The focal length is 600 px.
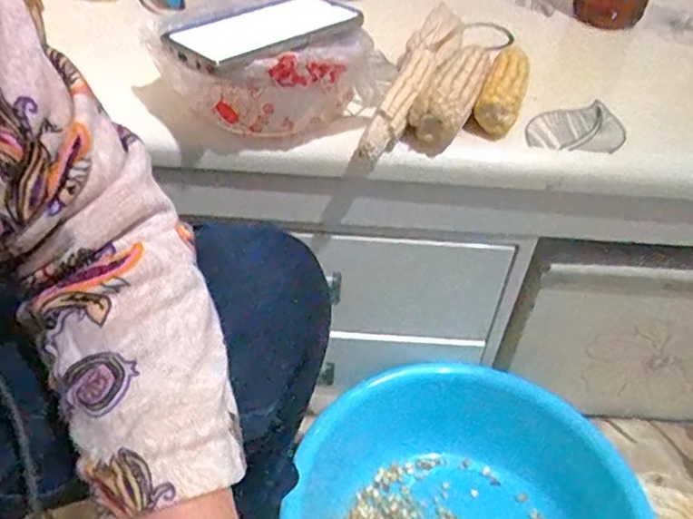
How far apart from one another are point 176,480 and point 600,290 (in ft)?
1.805

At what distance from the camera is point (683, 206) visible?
0.583 m

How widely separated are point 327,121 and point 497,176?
0.545 ft

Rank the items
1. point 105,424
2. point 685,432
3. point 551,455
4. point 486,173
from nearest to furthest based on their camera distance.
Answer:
point 105,424
point 486,173
point 551,455
point 685,432

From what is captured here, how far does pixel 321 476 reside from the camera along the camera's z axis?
72.2 centimetres

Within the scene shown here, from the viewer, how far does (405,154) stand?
1.775ft

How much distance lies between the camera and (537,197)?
0.574m

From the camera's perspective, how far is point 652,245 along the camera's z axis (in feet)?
2.056

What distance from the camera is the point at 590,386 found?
0.799 metres

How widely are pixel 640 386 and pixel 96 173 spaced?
0.741 metres

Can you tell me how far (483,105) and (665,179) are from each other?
189 millimetres

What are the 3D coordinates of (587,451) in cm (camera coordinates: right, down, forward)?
(27.0, 21.5, 66.9)

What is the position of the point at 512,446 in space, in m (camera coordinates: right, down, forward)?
(0.202, 0.227, 0.723)

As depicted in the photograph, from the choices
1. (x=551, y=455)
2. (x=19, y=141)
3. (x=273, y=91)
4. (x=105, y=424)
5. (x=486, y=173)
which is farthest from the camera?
(x=551, y=455)

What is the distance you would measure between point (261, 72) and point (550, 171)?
0.285 m

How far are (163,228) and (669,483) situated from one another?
2.286 feet

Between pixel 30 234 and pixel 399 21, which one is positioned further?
pixel 399 21

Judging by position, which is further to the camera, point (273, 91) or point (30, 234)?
point (273, 91)

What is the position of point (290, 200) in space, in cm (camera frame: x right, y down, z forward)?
(-5.4, -5.7, 57.3)

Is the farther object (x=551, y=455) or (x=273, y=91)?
(x=551, y=455)

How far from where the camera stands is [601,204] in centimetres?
58.8

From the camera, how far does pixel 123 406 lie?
0.871 feet

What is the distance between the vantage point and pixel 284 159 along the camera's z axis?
540 millimetres
